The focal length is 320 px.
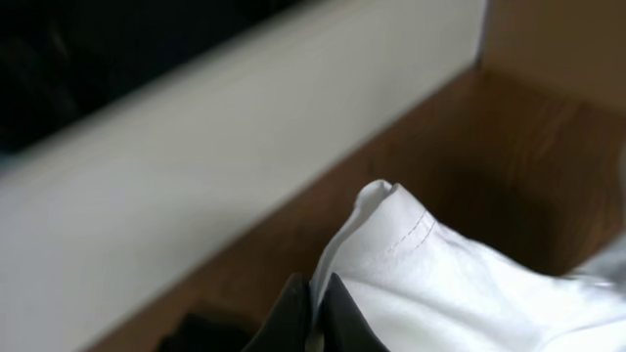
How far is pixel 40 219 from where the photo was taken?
47.5cm

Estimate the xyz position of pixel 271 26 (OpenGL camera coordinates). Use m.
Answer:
(-0.077, 0.263, -0.557)

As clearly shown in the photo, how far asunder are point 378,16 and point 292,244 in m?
0.527

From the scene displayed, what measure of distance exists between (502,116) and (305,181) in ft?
1.756

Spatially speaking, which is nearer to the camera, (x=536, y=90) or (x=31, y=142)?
(x=31, y=142)

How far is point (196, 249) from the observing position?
2.306 ft

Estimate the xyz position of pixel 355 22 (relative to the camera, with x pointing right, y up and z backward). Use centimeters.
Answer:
(8.2, 31.6, -64.7)

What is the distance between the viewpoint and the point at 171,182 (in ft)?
1.898

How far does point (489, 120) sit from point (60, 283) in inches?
39.02

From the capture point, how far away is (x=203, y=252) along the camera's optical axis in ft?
2.376

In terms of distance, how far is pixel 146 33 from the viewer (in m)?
0.491

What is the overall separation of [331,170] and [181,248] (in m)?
0.393

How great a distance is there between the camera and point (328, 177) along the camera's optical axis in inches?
31.62

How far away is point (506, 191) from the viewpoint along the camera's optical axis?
0.681 metres

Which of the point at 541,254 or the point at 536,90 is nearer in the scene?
the point at 541,254

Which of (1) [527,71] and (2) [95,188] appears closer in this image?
(2) [95,188]

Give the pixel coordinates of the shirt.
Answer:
(411, 274)

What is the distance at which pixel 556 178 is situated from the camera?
2.226 feet
